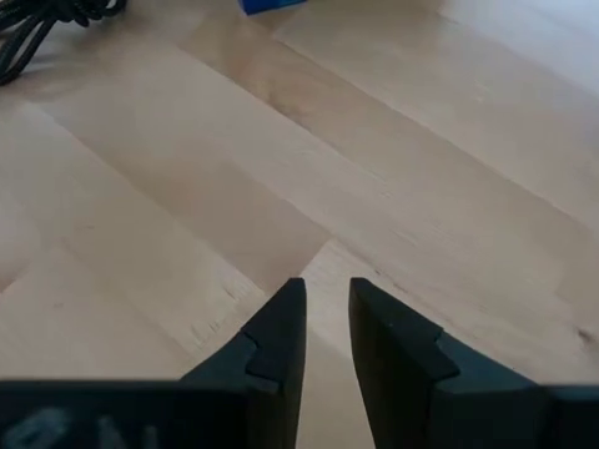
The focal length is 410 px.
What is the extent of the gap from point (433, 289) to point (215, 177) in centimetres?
13.7

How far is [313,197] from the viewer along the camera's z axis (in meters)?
0.233

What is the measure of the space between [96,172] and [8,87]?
97 mm

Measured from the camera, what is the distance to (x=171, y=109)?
10.09 inches

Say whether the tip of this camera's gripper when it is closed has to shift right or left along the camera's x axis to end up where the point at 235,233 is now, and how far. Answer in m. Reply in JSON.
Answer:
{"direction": "left", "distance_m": 0.045}

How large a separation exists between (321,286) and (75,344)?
0.415 feet

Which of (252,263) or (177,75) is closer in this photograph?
(252,263)

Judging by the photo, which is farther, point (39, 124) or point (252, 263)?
point (39, 124)

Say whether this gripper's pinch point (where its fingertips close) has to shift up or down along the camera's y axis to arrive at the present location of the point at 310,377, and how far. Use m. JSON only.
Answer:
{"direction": "down", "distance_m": 0.055}

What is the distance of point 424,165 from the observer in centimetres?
24.3

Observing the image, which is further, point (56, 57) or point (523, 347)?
point (56, 57)

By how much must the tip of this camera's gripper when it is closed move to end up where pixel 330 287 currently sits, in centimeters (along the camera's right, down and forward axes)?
(0.7, 1.4, 10.3)

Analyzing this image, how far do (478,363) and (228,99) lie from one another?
23.5cm

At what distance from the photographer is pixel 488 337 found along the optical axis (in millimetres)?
203

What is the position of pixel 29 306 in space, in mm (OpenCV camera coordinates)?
(-139, 42, 204)

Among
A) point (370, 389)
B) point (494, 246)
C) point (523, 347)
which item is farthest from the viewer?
point (494, 246)

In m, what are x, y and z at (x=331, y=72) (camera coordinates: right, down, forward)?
(0.021, -0.102, 0.271)

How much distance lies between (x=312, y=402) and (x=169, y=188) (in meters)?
0.140

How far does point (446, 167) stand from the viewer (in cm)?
24.2

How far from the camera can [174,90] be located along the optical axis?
0.861ft

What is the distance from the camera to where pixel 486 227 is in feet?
0.744

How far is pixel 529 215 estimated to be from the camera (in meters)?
0.230

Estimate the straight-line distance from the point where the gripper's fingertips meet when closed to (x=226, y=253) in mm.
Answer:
119

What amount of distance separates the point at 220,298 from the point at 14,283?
0.360ft

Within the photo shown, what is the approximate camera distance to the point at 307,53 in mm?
278

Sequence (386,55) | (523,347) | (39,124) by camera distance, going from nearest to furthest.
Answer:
(523,347)
(39,124)
(386,55)

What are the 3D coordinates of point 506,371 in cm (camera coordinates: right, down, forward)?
(3.1, 2.2, 6.0)
